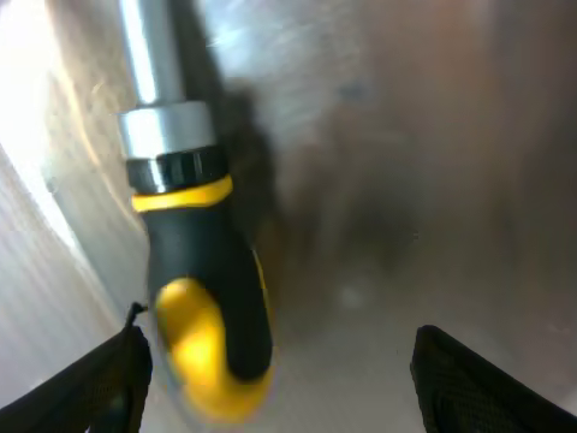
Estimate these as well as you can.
1. Need depth of the handle at <204, 325> from the camera. A rough figure will do.
9 centimeters
2. At what distance from the camera does the spot at <379, 237> appear? A rough figure will do.
12 centimeters
3. What distance is the container floor at <475, 144> from the camera at? A rough figure will do.
11 centimeters
4. What's the depth of the spot at <572, 290> in this frame? A rough figure will do.
12 centimeters
5. Tell me the distance from the camera to the spot at <156, 272>. A rough figure will do.
9 centimeters
6. Length of the straight line joining the handle at <204, 325> and the spot at <501, 119>? A rough figure will do.
9 centimeters
